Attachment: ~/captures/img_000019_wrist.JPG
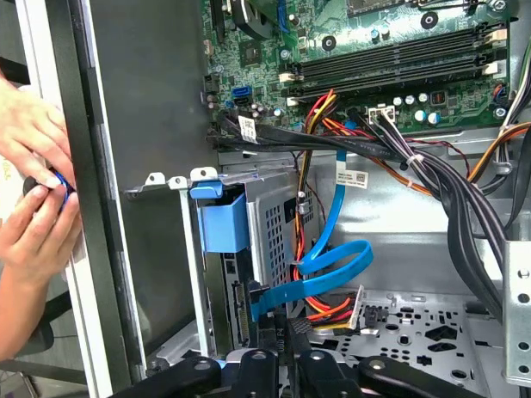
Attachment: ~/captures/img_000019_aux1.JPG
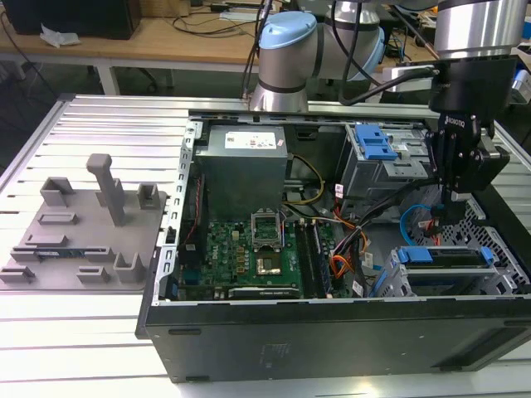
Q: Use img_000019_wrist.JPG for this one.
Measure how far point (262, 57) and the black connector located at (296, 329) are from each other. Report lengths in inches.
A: 9.7 inches
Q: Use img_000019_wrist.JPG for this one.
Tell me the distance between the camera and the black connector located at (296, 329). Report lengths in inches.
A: 5.6 inches
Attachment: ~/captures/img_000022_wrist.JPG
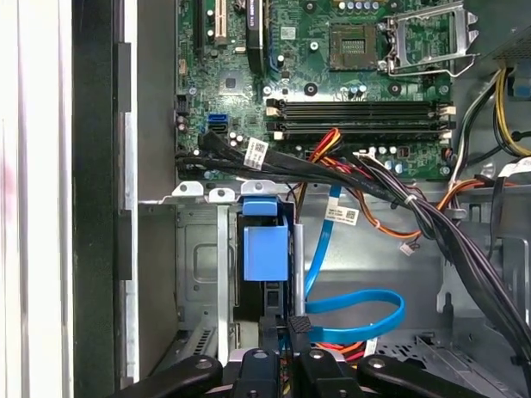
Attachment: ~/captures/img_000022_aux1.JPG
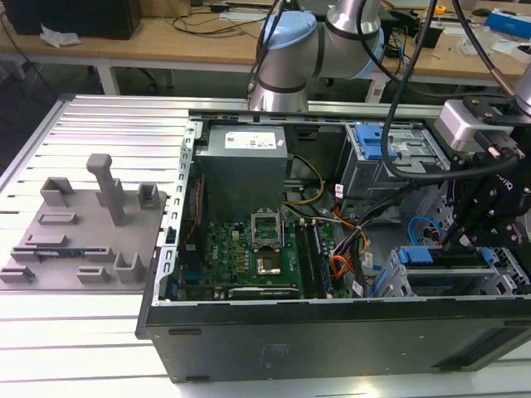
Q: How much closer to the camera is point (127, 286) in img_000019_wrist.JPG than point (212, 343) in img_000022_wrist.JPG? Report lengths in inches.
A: 2.4 inches
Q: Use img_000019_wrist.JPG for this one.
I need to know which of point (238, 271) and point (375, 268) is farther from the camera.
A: Point (375, 268)
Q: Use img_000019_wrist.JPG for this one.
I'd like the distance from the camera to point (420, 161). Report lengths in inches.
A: 8.3 inches
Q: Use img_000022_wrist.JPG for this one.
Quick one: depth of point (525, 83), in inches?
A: 12.3 inches
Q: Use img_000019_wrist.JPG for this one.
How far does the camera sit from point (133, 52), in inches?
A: 9.0 inches
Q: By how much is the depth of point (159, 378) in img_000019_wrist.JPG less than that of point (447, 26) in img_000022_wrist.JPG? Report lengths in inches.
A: 8.1 inches
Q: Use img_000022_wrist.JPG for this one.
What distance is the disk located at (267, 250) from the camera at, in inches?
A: 6.4 inches
